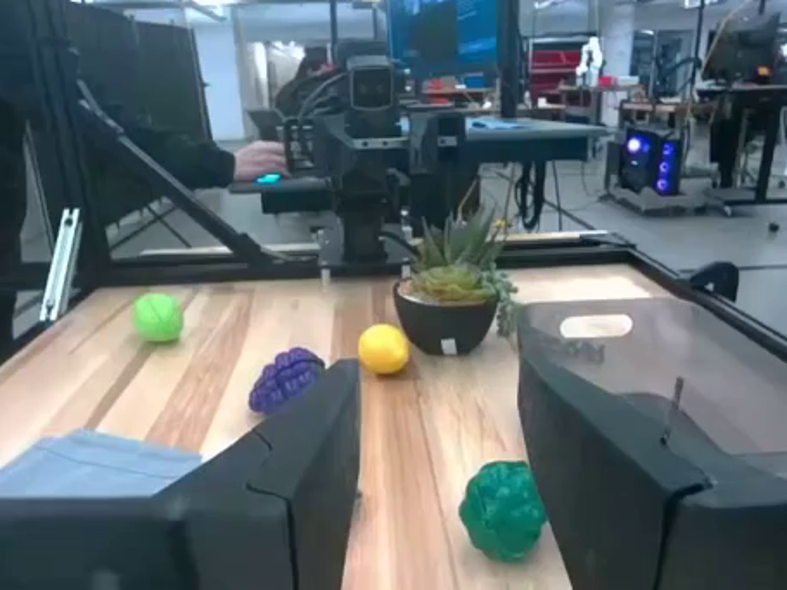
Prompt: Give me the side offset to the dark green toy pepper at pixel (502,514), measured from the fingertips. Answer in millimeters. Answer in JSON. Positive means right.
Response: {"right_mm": 48}

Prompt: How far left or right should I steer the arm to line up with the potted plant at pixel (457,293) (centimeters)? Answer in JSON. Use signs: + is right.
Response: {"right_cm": 5.1}

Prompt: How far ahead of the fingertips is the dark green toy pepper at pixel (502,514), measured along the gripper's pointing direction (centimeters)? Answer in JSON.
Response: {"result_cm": 13.2}

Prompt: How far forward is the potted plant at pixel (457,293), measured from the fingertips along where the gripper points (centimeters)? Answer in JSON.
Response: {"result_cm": 37.2}

